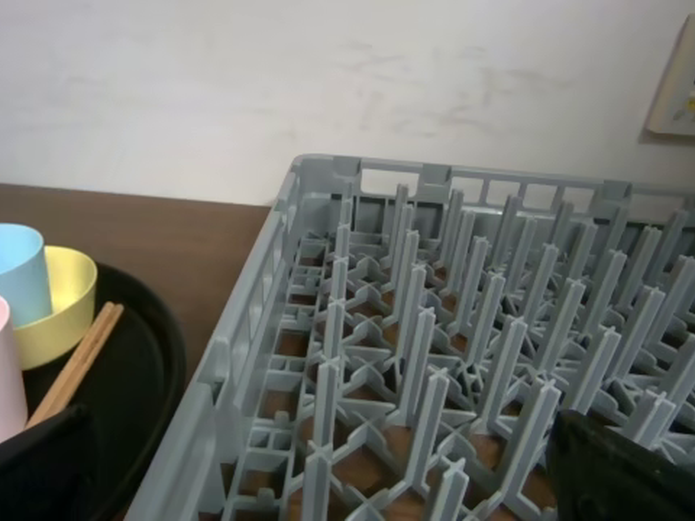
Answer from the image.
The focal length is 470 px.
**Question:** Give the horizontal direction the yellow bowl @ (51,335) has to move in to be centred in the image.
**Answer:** Right

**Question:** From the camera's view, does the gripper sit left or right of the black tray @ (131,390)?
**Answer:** Right

